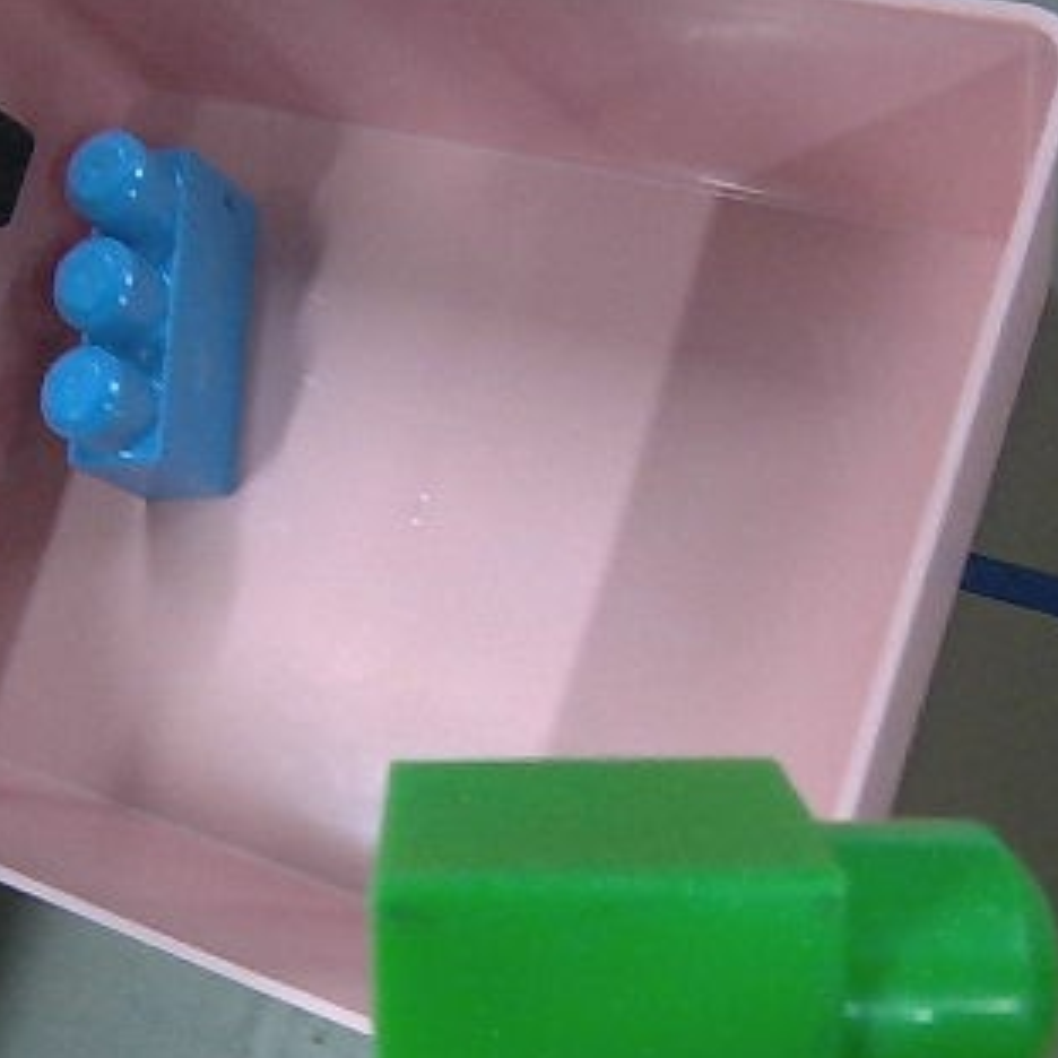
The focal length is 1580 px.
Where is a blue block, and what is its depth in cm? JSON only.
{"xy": [154, 293], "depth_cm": 44.7}
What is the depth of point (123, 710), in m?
0.481
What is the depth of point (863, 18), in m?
0.334
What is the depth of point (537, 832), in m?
0.134
